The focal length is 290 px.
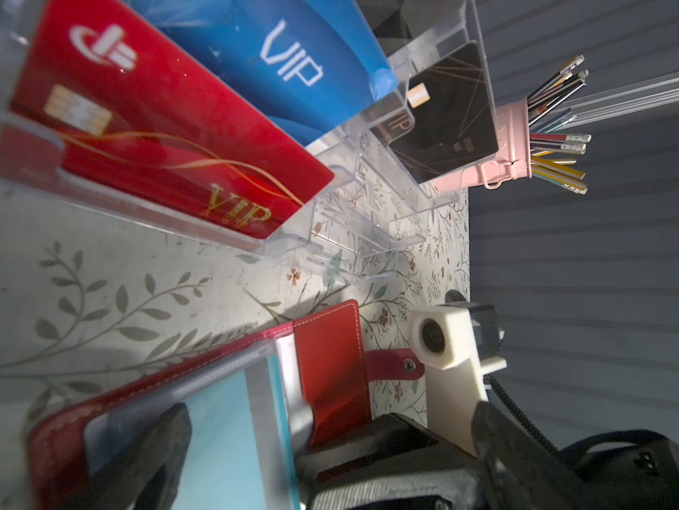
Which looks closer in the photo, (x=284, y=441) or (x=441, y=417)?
(x=284, y=441)

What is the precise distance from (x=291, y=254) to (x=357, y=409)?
0.346ft

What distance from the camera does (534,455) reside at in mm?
71

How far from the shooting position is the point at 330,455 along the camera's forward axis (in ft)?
0.496

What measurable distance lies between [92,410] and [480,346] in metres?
0.183

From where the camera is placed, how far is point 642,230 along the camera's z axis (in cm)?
52.9

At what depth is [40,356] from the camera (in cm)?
7.7

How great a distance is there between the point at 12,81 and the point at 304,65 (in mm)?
71

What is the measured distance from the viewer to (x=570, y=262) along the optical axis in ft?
1.886

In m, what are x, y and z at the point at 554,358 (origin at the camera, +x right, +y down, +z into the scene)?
(0.410, 0.184, 0.562)

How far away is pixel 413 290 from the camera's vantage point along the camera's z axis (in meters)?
0.331

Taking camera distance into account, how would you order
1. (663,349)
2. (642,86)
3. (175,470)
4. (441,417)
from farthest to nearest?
(642,86)
(663,349)
(441,417)
(175,470)

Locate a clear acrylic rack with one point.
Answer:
(353, 194)

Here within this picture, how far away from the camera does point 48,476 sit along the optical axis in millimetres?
76

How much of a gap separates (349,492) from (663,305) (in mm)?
656

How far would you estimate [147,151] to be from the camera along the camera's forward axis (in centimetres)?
8.0

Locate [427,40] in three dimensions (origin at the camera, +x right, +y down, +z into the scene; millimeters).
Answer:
(33, -76, 110)

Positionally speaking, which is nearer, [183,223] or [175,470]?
[175,470]
